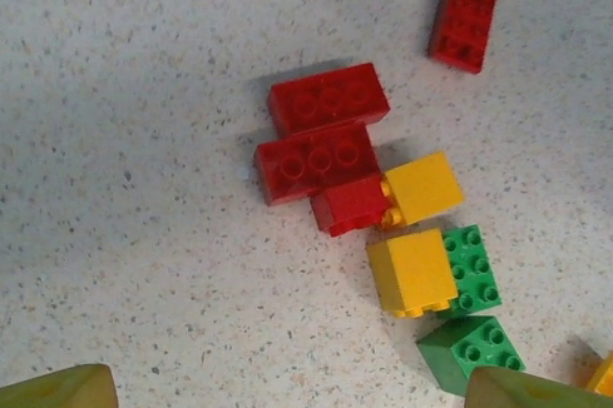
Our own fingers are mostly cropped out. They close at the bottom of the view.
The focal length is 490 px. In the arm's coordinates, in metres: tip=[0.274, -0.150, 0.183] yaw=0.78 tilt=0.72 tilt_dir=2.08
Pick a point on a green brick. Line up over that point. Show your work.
Green brick: at (464, 344)
Spot straight below the gripper: (216, 347)
Error right in the picture ≈ 0.122 m
Error up in the picture ≈ 0.002 m
Picture right, in the arm's axes = (cos(yaw), sin(yaw)) = (cos(0.78), sin(0.78)) = (0.711, 0.703)
Picture up, in the arm's axes = (-sin(yaw), cos(yaw)) = (-0.703, 0.711)
Move = error right · picture right + error up · picture up = 0.122 · (0.711, 0.703) + 0.002 · (-0.703, 0.711) = (0.085, 0.087) m
Target = tip + move = (0.274, -0.150) + (0.085, 0.087) = (0.359, -0.063) m
Distance to move = √(0.085² + 0.087²) = 0.122 m
Lined up to begin with (within 0.02 m)? 0.122 ≥ 0.02, so no
